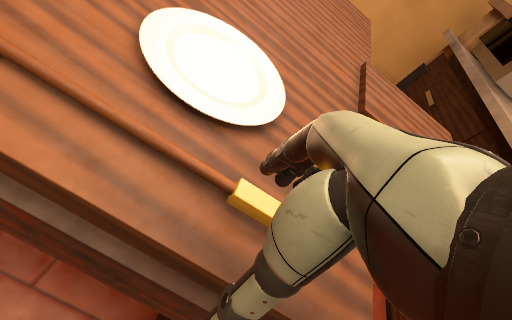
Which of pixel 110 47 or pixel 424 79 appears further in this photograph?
pixel 424 79

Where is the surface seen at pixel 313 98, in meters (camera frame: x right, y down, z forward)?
(0.126, -0.135, 0.575)

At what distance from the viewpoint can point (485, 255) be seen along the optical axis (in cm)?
4.2

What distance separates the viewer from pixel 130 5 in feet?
1.368

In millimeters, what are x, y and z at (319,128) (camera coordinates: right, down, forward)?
(30, -15, 123)

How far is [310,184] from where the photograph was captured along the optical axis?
0.304 ft

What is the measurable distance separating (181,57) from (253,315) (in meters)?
0.388

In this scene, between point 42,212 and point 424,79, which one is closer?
point 42,212

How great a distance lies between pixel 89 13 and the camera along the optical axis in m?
0.363

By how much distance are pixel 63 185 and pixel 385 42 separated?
11.923 ft

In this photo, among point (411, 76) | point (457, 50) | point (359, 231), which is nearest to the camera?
point (359, 231)

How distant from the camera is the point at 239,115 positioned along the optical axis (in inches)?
15.55

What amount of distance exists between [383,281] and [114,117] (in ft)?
0.971

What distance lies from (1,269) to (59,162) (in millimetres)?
871

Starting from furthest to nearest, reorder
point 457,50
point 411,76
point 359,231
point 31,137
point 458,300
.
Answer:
point 411,76
point 457,50
point 31,137
point 359,231
point 458,300

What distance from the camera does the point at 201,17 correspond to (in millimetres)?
480

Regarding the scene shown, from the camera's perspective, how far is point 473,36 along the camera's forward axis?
2.320 meters

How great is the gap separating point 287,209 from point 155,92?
1.032 ft

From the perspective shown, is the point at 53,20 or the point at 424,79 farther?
the point at 424,79

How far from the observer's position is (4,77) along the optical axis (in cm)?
26.1

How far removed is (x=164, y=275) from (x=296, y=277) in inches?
9.44

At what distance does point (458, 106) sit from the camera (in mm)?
1947

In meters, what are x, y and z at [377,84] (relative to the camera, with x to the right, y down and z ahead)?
(0.358, -0.222, 0.771)
